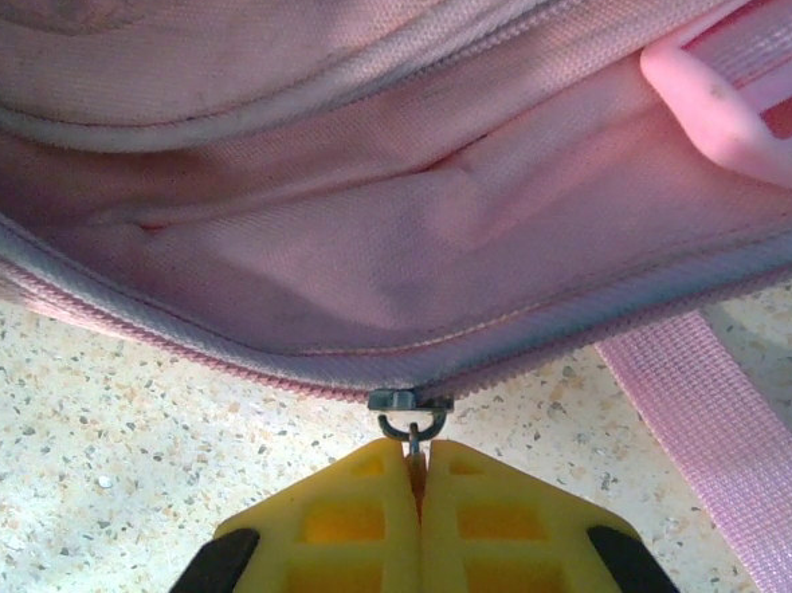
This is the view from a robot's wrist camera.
How far ahead of the fingertips is the pink strap at column 736, row 446, measured along the gripper's pointing direction?
Answer: approximately 0.9 inches
What is the current distance between the fingertips and the pink buckle at column 747, row 95?
Answer: approximately 3.7 inches
Which direction, left or right, aligns the end effector with the pink strap at column 736, row 446?
Answer: right
